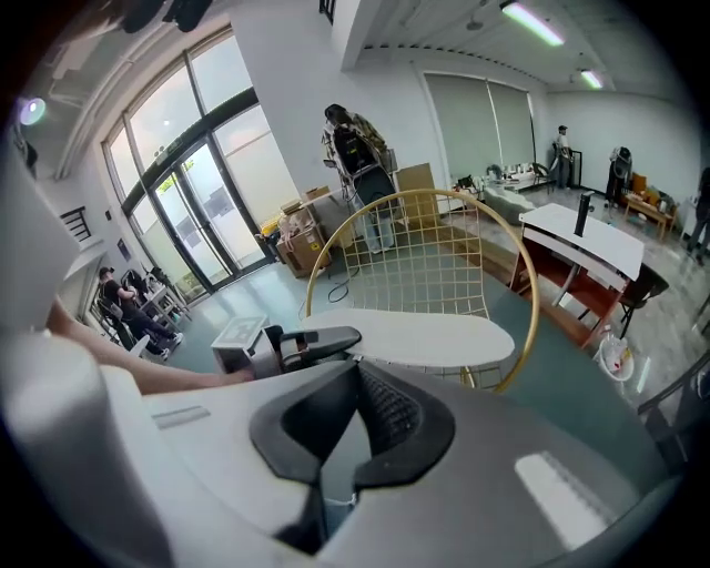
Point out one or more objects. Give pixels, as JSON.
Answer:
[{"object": "cushion", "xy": [411, 332]}]

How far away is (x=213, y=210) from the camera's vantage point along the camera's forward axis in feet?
6.885

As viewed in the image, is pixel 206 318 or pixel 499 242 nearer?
pixel 499 242

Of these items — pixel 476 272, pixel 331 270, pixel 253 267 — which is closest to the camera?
pixel 476 272

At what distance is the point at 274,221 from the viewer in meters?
2.409

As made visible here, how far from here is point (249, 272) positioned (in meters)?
2.743

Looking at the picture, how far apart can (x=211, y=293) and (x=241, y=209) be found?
182.3 centimetres

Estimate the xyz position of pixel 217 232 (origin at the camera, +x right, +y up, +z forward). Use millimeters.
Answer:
(-2366, 810, 2289)

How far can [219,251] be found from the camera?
2.415m

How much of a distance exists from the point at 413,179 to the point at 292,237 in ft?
6.285

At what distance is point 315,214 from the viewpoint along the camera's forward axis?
75.61 inches

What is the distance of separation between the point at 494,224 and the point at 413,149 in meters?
1.588

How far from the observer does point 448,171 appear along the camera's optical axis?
227.0 centimetres

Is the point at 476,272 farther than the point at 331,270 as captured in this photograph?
No

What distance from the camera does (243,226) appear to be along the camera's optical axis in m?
2.365

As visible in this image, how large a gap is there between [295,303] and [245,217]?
1.849 m

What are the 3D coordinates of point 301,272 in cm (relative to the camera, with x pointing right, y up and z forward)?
(-66.3, 9.4, 188.3)

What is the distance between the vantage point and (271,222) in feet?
7.895
